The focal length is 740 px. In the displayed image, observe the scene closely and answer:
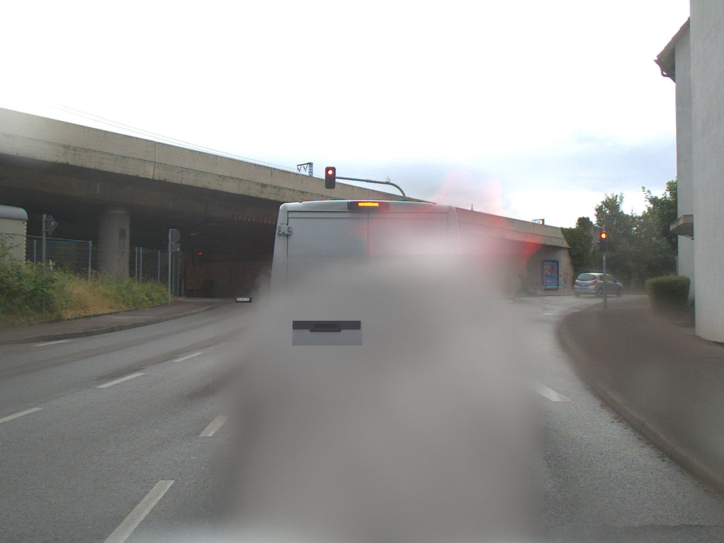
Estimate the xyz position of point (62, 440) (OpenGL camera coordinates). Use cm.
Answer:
(-270, -146, -681)

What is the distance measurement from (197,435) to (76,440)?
1089 mm

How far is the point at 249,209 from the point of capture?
44113mm

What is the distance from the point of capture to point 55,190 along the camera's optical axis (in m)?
35.0

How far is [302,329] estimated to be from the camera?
7707 millimetres

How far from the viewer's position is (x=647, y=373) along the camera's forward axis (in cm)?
1027

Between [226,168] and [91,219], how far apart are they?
1162 centimetres

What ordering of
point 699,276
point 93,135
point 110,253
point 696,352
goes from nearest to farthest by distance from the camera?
1. point 696,352
2. point 699,276
3. point 93,135
4. point 110,253

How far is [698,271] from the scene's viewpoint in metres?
16.0

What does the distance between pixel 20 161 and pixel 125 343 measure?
1941 centimetres

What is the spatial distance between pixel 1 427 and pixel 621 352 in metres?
9.78

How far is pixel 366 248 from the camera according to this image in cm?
771

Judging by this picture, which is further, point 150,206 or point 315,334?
point 150,206

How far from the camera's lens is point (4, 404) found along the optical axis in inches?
346

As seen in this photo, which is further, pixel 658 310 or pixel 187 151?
pixel 187 151

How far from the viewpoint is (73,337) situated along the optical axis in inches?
730

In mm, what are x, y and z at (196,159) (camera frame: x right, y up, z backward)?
(-8388, 5433, -38000)

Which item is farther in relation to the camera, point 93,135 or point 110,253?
point 110,253

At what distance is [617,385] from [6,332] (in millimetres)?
15143

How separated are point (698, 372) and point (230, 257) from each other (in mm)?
67240

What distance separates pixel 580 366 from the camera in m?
12.0

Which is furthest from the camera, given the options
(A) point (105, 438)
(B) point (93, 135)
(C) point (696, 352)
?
(B) point (93, 135)

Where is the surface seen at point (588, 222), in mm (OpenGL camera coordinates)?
(23217, 4843, -75338)
